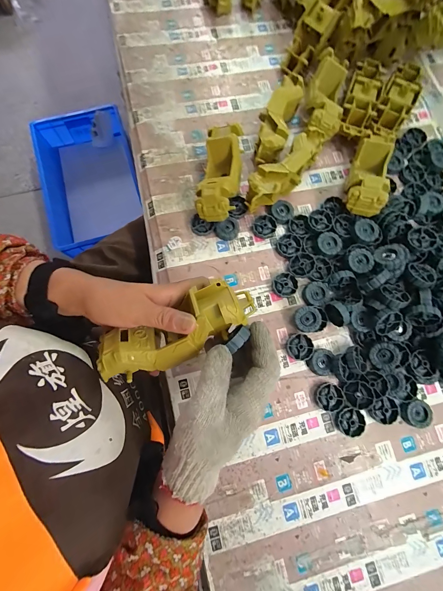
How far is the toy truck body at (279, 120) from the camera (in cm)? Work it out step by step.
Edge pixels: (292, 75), (259, 165)
Real size ≈ 16.6 cm
Size in the image = sqrt((292 - 259)^2 + (165 - 75)^2) = 96 px
Focal length ≈ 260 px
Depth = focal length * real size / size in the image = 260 * 16.6 / 96 = 45.0 cm
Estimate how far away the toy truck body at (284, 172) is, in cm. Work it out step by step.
Edge pixels: (247, 204), (321, 146)
Real size ≈ 15.3 cm
Size in the image = sqrt((321 - 247)^2 + (204 - 146)^2) = 94 px
Depth = focal length * real size / size in the image = 260 * 15.3 / 94 = 42.3 cm
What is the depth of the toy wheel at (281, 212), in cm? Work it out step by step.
Edge pixels: (272, 204), (288, 222)
Real size ≈ 4.0 cm
Size in the image = sqrt((288 - 272)^2 + (222 - 204)^2) = 24 px
Depth = focal length * real size / size in the image = 260 * 4.0 / 24 = 43.3 cm
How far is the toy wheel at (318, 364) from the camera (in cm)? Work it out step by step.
Edge pixels: (320, 348), (320, 376)
Real size ≈ 4.1 cm
Size in the image = 376 - 348 = 28 px
Depth = focal length * real size / size in the image = 260 * 4.1 / 28 = 38.1 cm
